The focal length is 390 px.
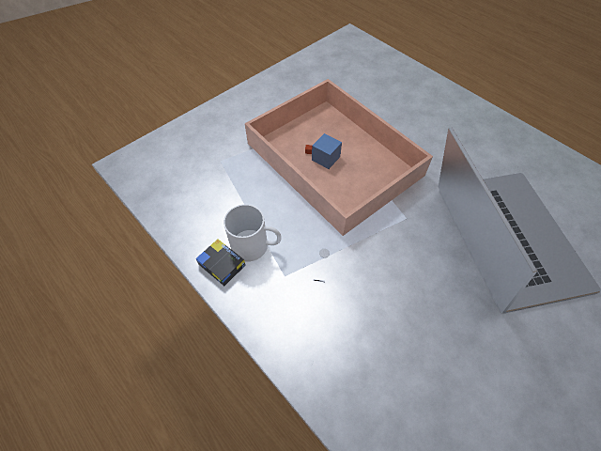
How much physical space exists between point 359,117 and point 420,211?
33.6 centimetres

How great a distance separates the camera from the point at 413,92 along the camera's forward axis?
124.5 centimetres

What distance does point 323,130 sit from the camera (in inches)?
45.19

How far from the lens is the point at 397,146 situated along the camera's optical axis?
106.6 cm

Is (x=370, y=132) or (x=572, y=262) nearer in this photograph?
(x=572, y=262)

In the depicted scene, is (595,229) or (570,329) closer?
(570,329)

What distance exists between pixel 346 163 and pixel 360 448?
0.68 metres

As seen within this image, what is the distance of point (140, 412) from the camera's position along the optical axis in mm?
1495

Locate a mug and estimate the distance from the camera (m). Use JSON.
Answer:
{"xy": [246, 225], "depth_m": 0.942}

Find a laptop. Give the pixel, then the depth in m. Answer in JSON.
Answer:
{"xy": [500, 241], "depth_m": 0.745}

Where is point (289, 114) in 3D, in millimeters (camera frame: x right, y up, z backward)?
(-31, 323, -1143)

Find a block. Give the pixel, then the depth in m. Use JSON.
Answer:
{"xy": [326, 150], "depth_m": 1.026}

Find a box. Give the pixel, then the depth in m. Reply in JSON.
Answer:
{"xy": [221, 262], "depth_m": 0.881}

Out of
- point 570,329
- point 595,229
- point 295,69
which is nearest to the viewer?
point 570,329

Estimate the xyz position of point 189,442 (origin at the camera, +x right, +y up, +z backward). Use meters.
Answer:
(-0.408, -0.793, -1.442)

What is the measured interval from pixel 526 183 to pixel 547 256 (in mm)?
218

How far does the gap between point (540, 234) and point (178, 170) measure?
929mm

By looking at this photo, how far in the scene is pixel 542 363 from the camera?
79.0 centimetres

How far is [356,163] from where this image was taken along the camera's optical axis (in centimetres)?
107.8

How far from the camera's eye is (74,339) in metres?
1.65

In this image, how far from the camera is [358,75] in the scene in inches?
50.84
